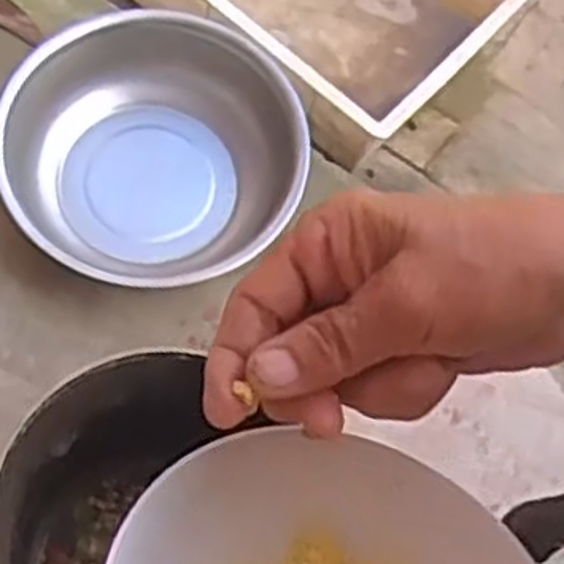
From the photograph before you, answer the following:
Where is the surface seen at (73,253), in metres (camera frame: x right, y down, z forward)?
(-0.245, -0.034, 1.207)

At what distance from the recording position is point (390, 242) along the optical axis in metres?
0.322

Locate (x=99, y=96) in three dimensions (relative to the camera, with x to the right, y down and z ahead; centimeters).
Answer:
(-24.0, -24.4, 134.2)

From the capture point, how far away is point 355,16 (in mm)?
1596

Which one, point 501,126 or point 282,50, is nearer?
point 282,50

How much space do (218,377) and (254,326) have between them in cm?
2.0

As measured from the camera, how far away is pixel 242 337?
33.7 centimetres

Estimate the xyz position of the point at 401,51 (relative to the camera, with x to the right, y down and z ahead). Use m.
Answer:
(0.178, -0.349, 1.583)

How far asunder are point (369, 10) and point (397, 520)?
1.317 m

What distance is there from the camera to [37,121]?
1.290m

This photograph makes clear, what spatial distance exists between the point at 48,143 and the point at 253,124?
10.61 inches

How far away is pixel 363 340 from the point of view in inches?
12.61

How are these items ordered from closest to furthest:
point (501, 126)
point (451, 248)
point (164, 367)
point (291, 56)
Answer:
1. point (451, 248)
2. point (164, 367)
3. point (291, 56)
4. point (501, 126)

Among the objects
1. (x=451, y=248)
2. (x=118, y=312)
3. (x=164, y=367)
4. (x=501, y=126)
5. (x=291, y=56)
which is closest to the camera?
(x=451, y=248)

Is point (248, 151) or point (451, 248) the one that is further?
point (248, 151)

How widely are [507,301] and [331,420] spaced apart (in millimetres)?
67

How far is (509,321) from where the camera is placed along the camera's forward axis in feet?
1.040

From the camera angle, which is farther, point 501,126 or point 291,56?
point 501,126

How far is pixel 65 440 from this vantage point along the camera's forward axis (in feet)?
3.204

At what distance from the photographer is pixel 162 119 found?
4.510ft

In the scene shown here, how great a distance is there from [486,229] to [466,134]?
1.307 meters

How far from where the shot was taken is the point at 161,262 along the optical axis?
1312 mm

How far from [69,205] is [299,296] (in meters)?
0.999
